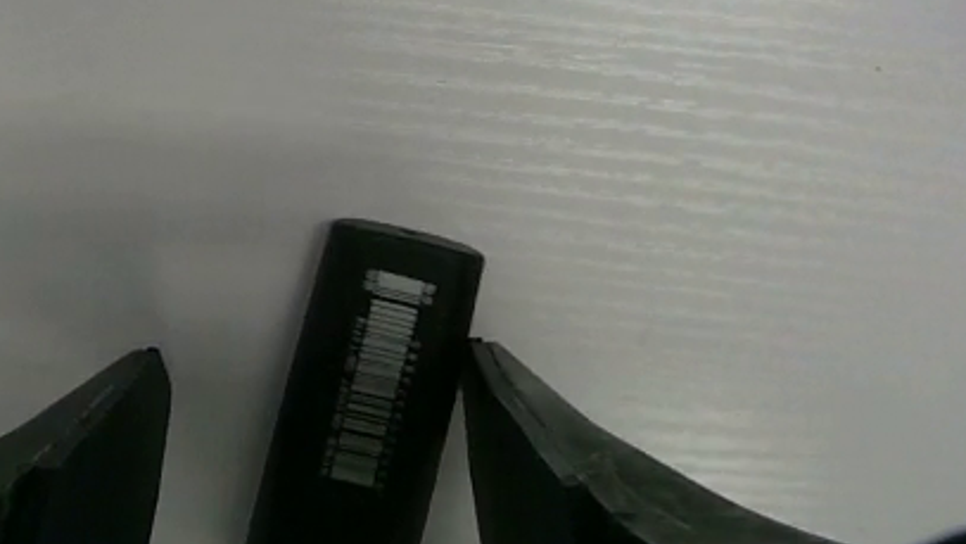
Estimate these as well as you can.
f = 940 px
* **range to the blue-black highlighter at column 354, row 457 from gripper tips:** 0.02 meters
